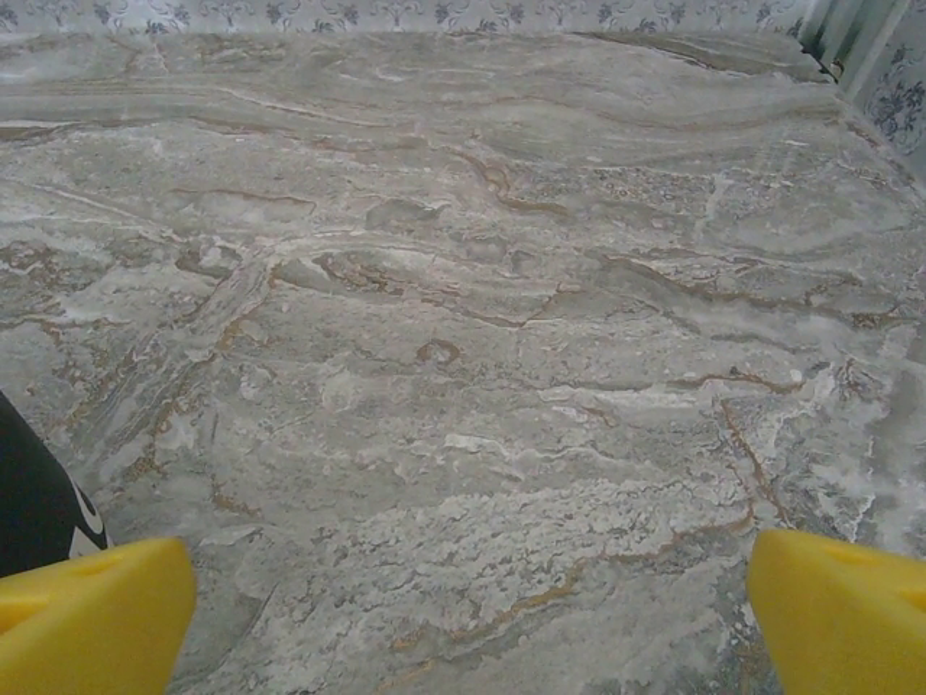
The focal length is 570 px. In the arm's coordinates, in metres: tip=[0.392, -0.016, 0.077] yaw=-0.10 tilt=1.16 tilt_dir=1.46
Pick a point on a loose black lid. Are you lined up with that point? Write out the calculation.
Loose black lid: pixel (32, 507)
Where the gripper would land if it went straight down: (467, 653)
Gap right in the picture ~ -0.084 m
Gap up in the picture ~ 0.015 m
Picture right, in the arm's axes = (cos(yaw), sin(yaw)) = (cos(-0.10), sin(-0.10)) = (0.995, -0.100)
Picture up, in the arm's axes = (-sin(yaw), cos(yaw)) = (0.100, 0.995)
Move = gap right * picture right + gap up * picture up = -0.084 * (0.995, -0.100) + 0.015 * (0.100, 0.995) = (-0.082, 0.023) m
Goal = tip + move = (0.392, -0.016) + (-0.082, 0.023) = (0.310, 0.007) m
Length of the move = sqrt((-0.082)**2 + 0.023**2) = 0.085 m
Lined up (within 0.02 m)? 0.085 >= 0.02, so no
